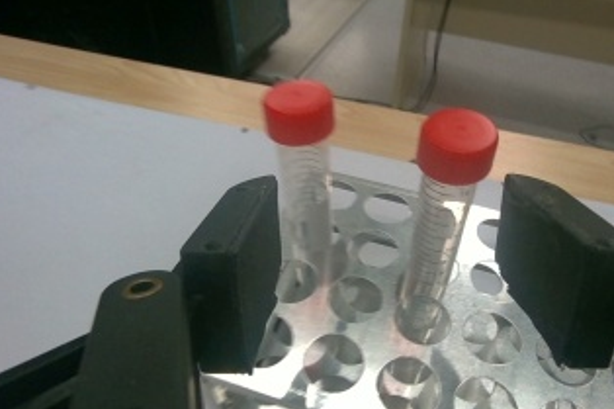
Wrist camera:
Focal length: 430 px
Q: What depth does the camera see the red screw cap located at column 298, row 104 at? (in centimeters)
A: 12.0 centimeters
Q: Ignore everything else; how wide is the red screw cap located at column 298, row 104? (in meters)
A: 0.019 meters
